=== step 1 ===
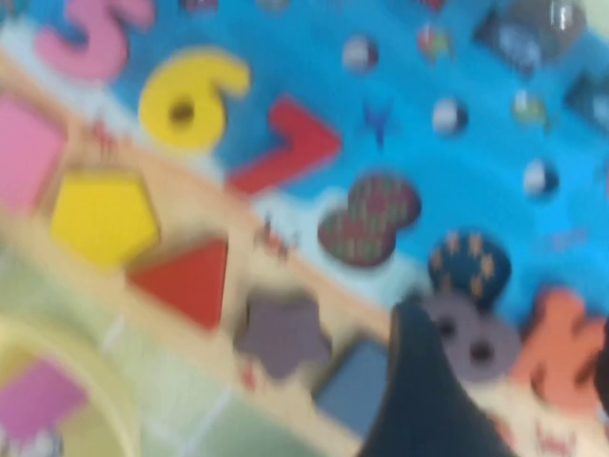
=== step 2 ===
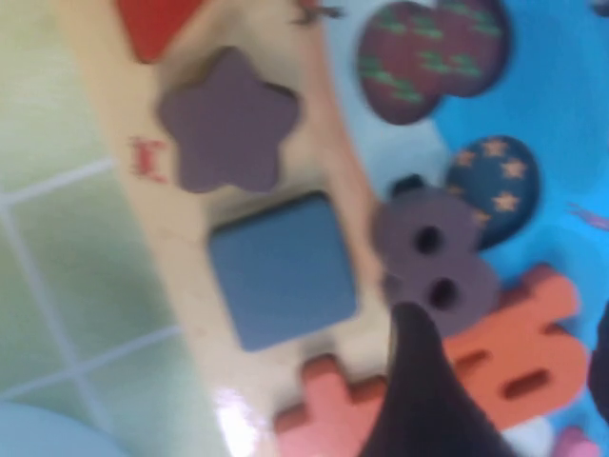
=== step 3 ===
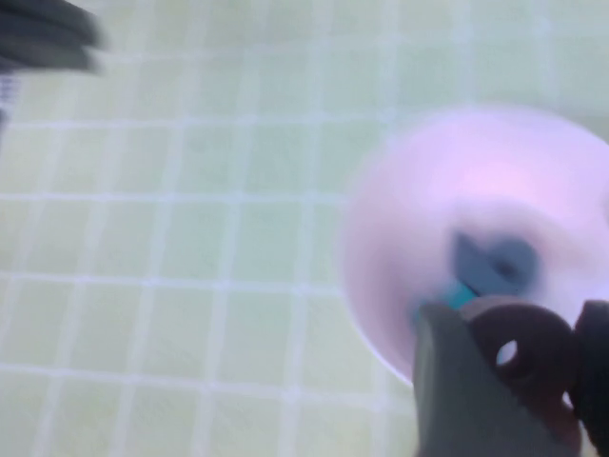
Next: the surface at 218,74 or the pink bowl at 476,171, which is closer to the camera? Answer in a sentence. Of the pink bowl at 476,171 and the surface at 218,74, the one nearer the lens is the pink bowl at 476,171.
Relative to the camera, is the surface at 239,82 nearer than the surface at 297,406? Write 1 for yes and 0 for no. 0
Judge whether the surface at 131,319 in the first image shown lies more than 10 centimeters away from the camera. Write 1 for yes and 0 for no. 1
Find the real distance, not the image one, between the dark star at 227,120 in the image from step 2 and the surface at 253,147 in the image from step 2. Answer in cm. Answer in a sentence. The direct distance between the dark star at 227,120 in the image from step 2 and the surface at 253,147 in the image from step 2 works out to 0.9 centimeters.
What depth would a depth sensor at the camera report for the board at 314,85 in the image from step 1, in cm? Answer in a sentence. The camera sees the board at 314,85 in the image from step 1 at a depth of 19.8 centimeters.
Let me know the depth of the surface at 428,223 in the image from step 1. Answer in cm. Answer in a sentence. The surface at 428,223 in the image from step 1 is at a depth of 20.1 centimeters.
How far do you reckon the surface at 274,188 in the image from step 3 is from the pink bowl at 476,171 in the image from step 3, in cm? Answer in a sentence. The distance from the surface at 274,188 in the image from step 3 to the pink bowl at 476,171 in the image from step 3 is 10.3 centimeters.
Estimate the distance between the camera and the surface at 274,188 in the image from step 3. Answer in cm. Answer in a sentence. The camera sees the surface at 274,188 in the image from step 3 at a depth of 30.9 centimeters.
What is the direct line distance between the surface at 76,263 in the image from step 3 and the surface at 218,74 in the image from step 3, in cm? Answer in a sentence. Between the surface at 76,263 in the image from step 3 and the surface at 218,74 in the image from step 3, the distance is 14.1 centimeters.
